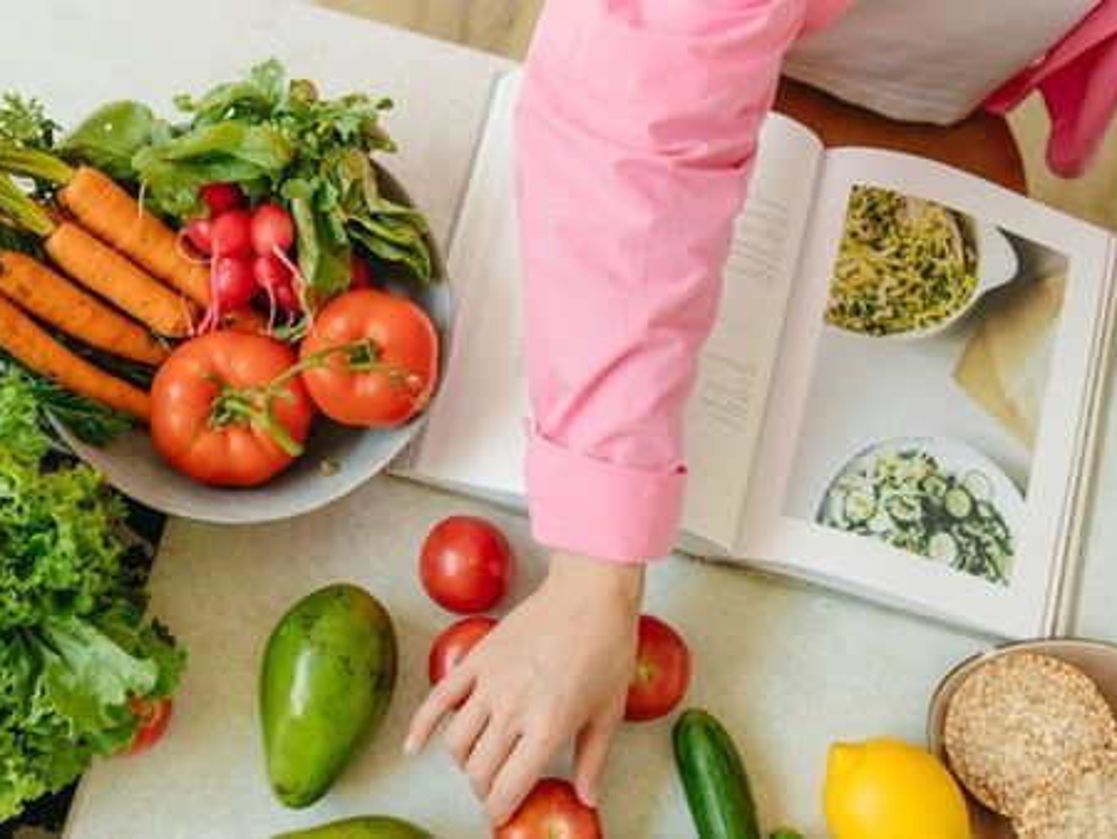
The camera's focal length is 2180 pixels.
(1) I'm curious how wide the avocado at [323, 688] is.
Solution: 0.08 m wide.
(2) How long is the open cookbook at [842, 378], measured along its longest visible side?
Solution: I'd guess 0.43 m.
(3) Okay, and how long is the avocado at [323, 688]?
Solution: About 0.13 m.
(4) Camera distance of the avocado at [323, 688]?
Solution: Depth: 1.27 m.
